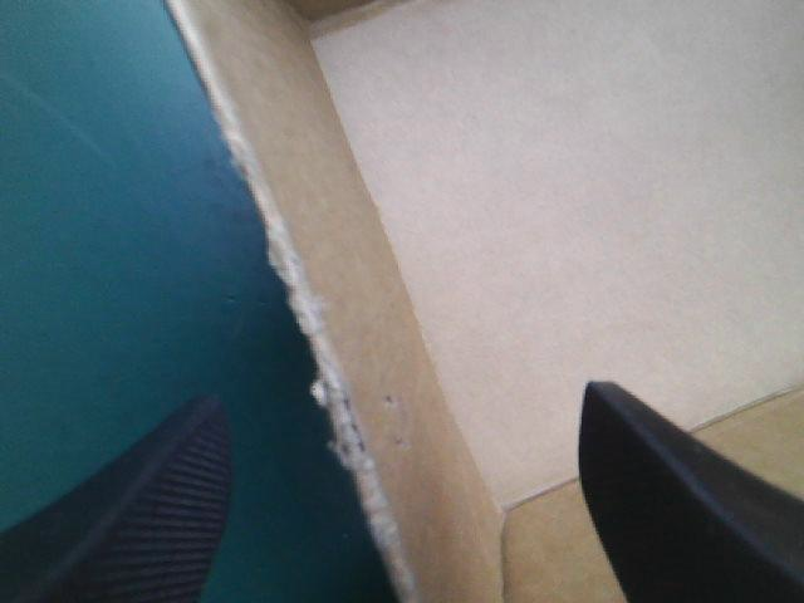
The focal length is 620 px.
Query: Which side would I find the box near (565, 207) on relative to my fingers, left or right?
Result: right
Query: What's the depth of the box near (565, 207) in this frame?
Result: 214mm
